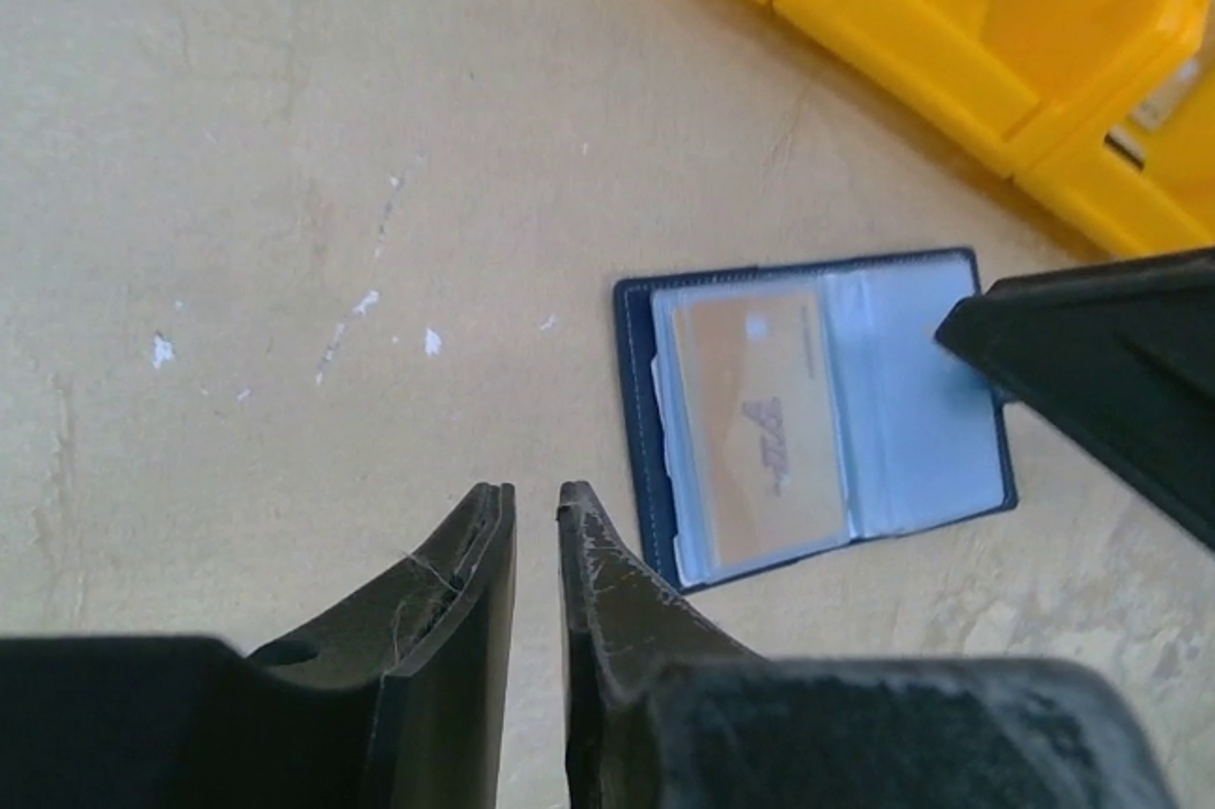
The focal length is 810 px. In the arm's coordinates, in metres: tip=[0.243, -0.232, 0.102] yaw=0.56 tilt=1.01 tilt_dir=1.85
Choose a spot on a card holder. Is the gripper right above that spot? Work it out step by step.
Card holder: at (910, 439)
Where the gripper would land: (418, 488)
Offset right in the picture ≈ 0.183 m
Offset up in the picture ≈ 0.016 m
Picture right, in the arm's axes = (cos(yaw), sin(yaw)) = (cos(0.56), sin(0.56)) = (0.847, 0.531)
Picture up, in the arm's axes = (-sin(yaw), cos(yaw)) = (-0.531, 0.847)
Move = offset right × picture right + offset up × picture up = 0.183 × (0.847, 0.531) + 0.016 × (-0.531, 0.847) = (0.147, 0.111) m
New position = tip + move = (0.243, -0.232) + (0.147, 0.111) = (0.390, -0.121) m
Distance to move = √(0.147² + 0.111²) = 0.184 m
Lined up (within 0.02 m)? 0.184 ≥ 0.02, so no
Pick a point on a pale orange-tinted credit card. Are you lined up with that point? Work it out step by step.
Pale orange-tinted credit card: at (749, 336)
Where the gripper would land: (418, 488)
Offset right in the picture ≈ 0.115 m
Offset up in the picture ≈ 0.051 m
Picture right, in the arm's axes = (cos(yaw), sin(yaw)) = (cos(0.56), sin(0.56)) = (0.847, 0.531)
Picture up, in the arm's axes = (-sin(yaw), cos(yaw)) = (-0.531, 0.847)
Move = offset right × picture right + offset up × picture up = 0.115 × (0.847, 0.531) + 0.051 × (-0.531, 0.847) = (0.070, 0.104) m
New position = tip + move = (0.243, -0.232) + (0.070, 0.104) = (0.313, -0.128) m
Distance to move = √(0.070² + 0.104²) = 0.125 m
Lined up (within 0.02 m)? 0.125 ≥ 0.02, so no
